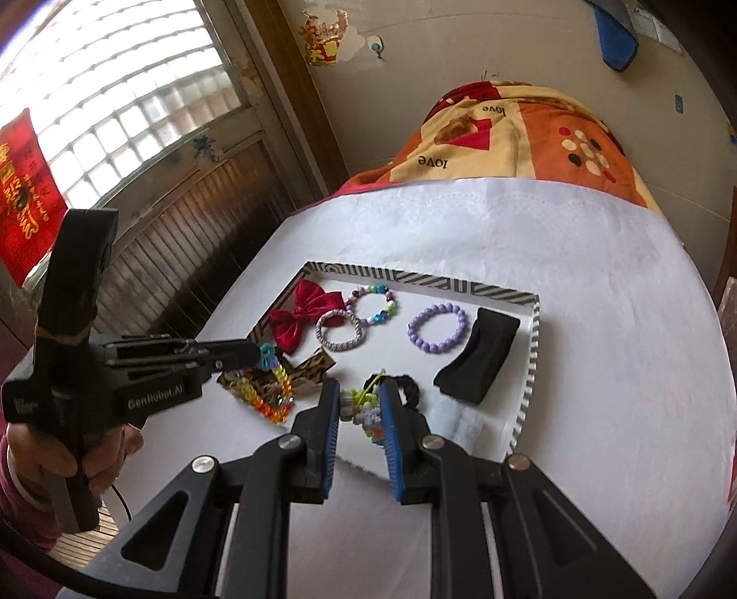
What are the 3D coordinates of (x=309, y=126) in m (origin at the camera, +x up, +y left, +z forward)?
(0.540, 0.133, 0.674)

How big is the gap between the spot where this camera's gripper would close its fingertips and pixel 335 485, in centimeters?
16.8

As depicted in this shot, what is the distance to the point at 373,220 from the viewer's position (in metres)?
0.455

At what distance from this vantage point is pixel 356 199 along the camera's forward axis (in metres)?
0.484

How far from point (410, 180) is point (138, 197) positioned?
505 millimetres

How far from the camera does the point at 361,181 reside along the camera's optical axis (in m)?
0.498

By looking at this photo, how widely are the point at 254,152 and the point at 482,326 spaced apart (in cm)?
64.7

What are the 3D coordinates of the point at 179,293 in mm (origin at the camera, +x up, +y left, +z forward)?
(45, 370, 509)

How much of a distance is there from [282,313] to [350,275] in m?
0.111

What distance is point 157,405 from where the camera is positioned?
3.99 inches

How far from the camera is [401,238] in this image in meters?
0.420

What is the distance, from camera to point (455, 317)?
0.322m

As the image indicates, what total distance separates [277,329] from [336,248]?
18.2 centimetres

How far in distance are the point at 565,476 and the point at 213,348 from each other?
0.309m

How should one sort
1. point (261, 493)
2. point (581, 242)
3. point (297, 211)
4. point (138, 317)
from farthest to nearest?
point (297, 211) > point (138, 317) > point (581, 242) > point (261, 493)

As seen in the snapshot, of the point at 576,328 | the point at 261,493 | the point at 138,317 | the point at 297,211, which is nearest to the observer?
the point at 261,493

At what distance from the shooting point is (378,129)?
67.7cm

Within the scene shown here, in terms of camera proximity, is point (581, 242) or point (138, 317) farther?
point (138, 317)

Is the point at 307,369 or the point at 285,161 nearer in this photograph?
the point at 307,369

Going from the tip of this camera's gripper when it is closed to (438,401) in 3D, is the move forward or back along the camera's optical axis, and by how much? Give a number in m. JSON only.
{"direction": "forward", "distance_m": 0.133}

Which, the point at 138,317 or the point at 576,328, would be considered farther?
the point at 138,317

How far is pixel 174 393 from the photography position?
11.1 cm

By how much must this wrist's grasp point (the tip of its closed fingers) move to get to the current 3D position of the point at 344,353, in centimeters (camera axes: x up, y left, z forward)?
(-1.0, 1.5, 20.7)

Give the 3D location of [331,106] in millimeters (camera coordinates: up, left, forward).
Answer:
(612, 71, 665)

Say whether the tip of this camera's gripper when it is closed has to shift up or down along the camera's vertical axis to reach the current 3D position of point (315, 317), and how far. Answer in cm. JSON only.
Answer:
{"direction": "up", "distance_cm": 3.3}

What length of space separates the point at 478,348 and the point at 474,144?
0.383 meters

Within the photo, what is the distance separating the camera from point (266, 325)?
37.7 cm
